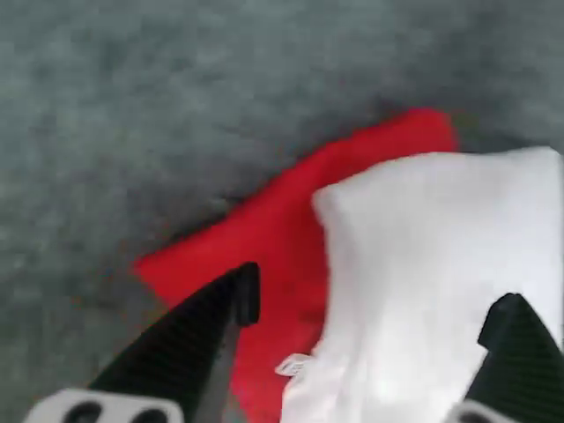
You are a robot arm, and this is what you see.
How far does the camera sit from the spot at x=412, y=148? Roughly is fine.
It's roughly 0.18 meters from the lens.
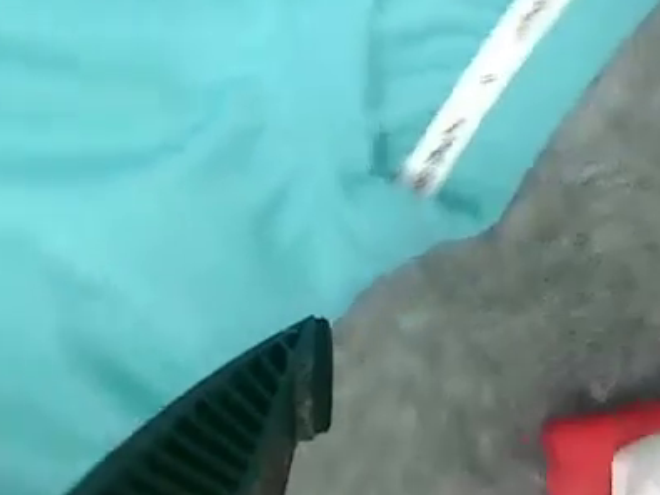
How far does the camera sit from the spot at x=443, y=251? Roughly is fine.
It's roughly 0.19 meters from the lens.
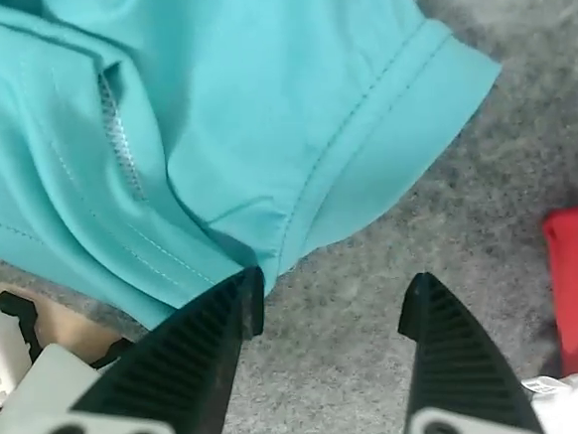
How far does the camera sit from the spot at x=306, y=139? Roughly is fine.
It's roughly 0.16 meters from the lens.
